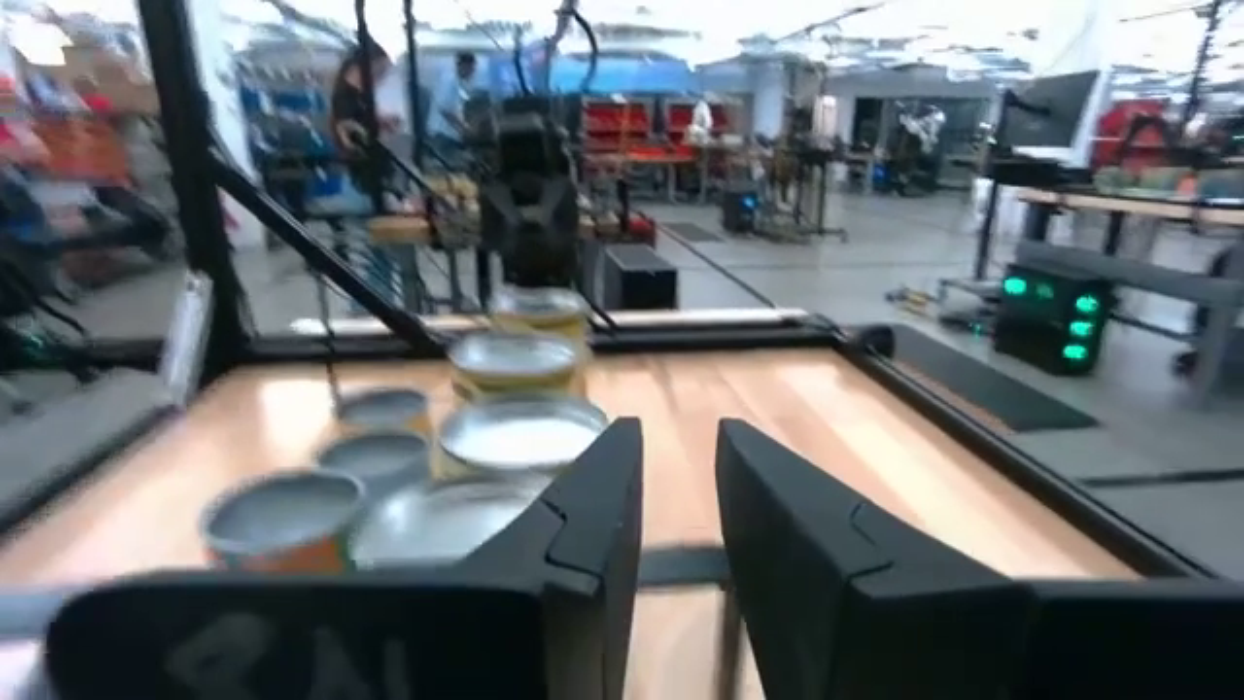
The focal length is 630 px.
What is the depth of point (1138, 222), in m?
3.323
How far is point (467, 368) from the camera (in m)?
0.313
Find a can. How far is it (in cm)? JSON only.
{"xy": [278, 524], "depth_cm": 26.2}
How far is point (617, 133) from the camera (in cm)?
459.3
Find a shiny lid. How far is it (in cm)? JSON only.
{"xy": [490, 352], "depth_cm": 33.4}
